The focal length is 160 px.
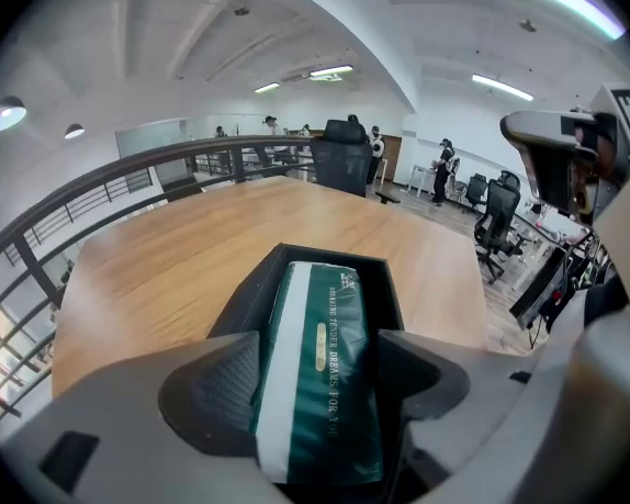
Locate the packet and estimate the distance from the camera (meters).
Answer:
(334, 348), 0.084 meters

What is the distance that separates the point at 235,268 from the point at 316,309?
0.23m

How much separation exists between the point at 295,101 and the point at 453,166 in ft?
16.73

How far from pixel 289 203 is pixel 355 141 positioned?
97.2cm

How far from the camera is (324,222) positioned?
1.497 ft

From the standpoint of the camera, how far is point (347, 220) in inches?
18.83

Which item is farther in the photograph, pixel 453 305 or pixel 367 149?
pixel 367 149

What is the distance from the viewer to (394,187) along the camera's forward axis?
4.26 metres

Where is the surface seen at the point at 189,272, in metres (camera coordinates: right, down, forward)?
(-0.232, 0.038, 0.265)

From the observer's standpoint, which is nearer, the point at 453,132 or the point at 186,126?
the point at 453,132

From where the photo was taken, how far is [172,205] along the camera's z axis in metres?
0.52

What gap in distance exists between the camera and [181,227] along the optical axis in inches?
15.41

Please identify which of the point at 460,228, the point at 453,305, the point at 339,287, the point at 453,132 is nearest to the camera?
the point at 339,287

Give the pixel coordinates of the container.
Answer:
(300, 257)

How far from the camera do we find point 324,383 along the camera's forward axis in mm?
71

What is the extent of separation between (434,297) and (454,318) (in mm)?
54

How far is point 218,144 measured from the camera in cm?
75.4

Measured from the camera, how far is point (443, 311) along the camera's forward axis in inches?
9.06

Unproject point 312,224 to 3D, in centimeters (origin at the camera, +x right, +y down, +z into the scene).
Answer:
(-0.8, -7.4, 44.1)
